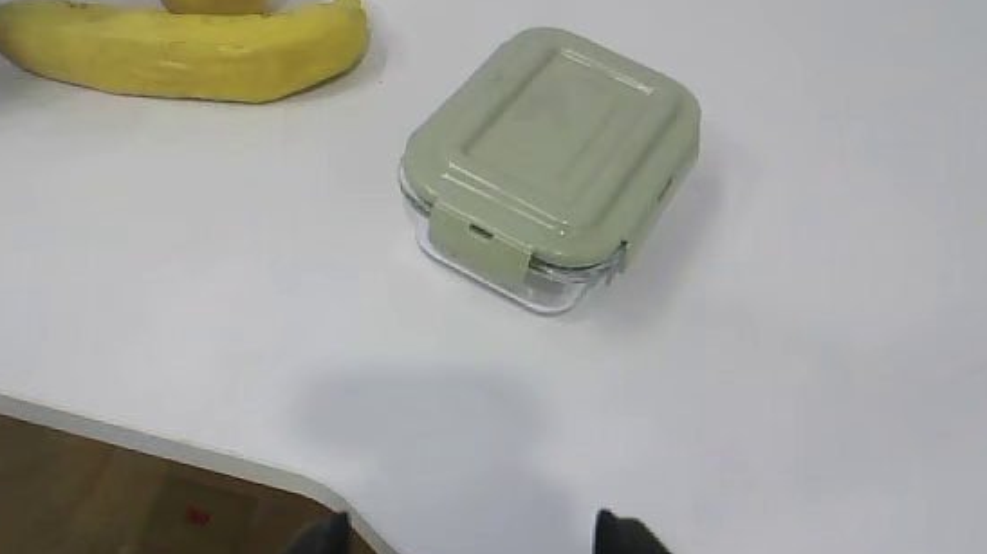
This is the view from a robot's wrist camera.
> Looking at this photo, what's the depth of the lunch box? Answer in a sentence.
Relative to the camera, the lunch box sits at a depth of 383 millimeters.
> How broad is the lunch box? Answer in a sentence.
Edge to edge, the lunch box spans 109 millimeters.
